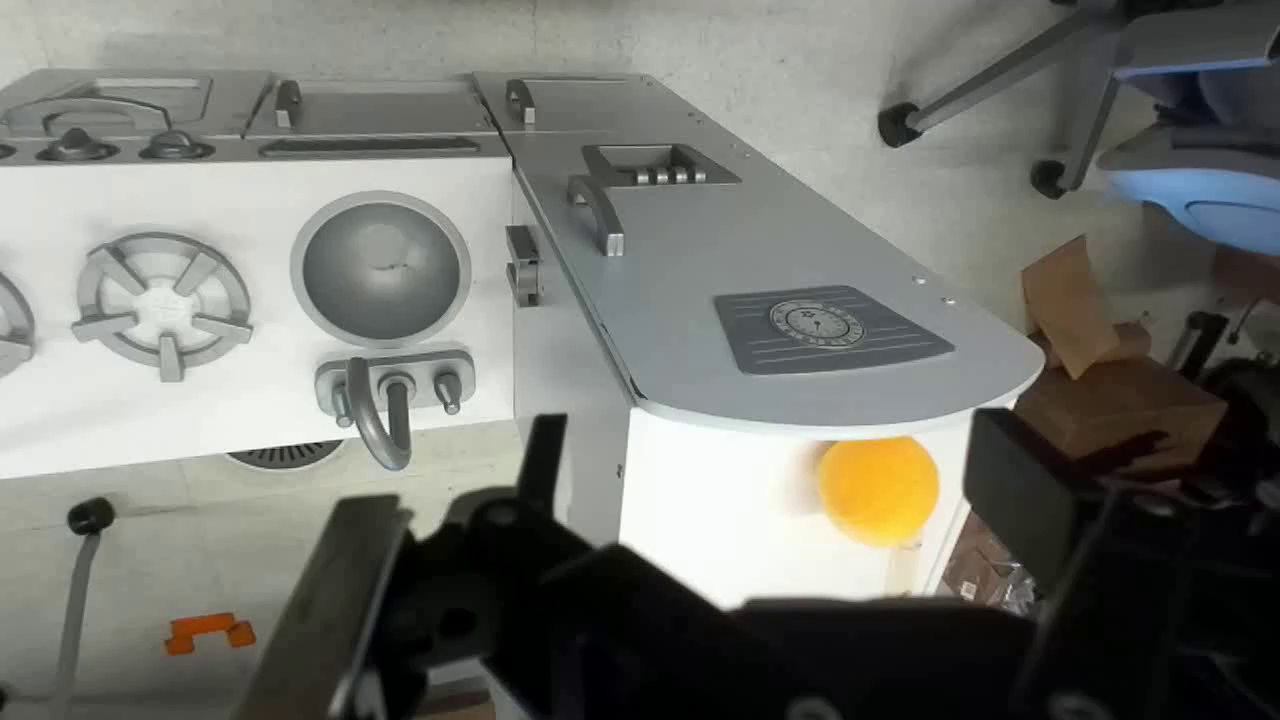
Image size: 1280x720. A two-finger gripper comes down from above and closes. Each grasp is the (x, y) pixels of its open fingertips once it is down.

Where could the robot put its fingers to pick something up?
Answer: [[803, 443], [813, 357]]

